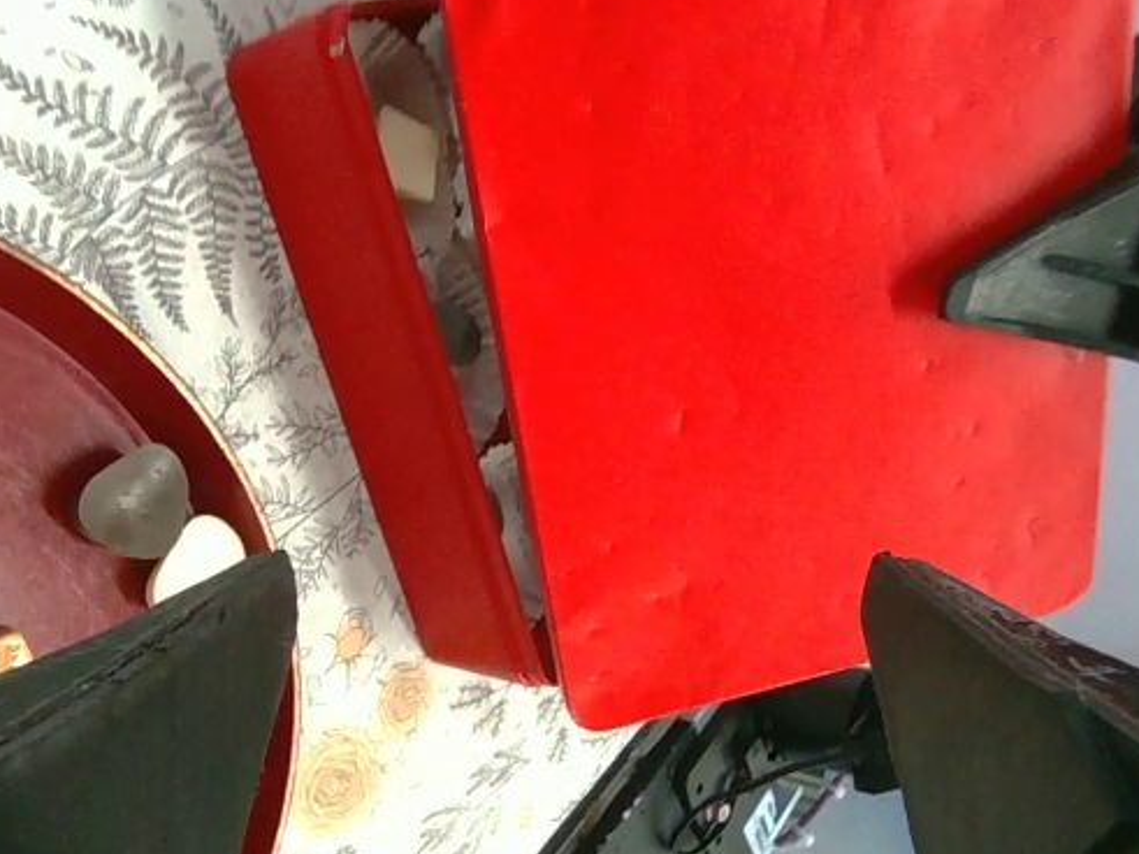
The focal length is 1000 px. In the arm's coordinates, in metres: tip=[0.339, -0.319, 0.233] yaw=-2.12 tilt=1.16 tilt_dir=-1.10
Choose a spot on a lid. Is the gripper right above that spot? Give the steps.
Lid: pixel (794, 80)
Going straight down, the gripper lands at: (26, 529)
Offset right in the picture ≈ 0.136 m
Offset up in the picture ≈ 0.127 m
Picture right, in the arm's axes = (cos(yaw), sin(yaw)) = (cos(-2.12), sin(-2.12)) = (-0.522, -0.853)
Picture up, in the arm's axes = (-sin(yaw), cos(yaw)) = (0.853, -0.522)
Move = offset right × picture right + offset up × picture up = 0.136 × (-0.522, -0.853) + 0.127 × (0.853, -0.522) = (0.037, -0.182) m
New position = tip + move = (0.339, -0.319) + (0.037, -0.182) = (0.376, -0.501) m
Length of the move = √(0.037² + (-0.182)²) = 0.186 m
Lined up (within 0.02 m)? 0.186 ≥ 0.02, so no
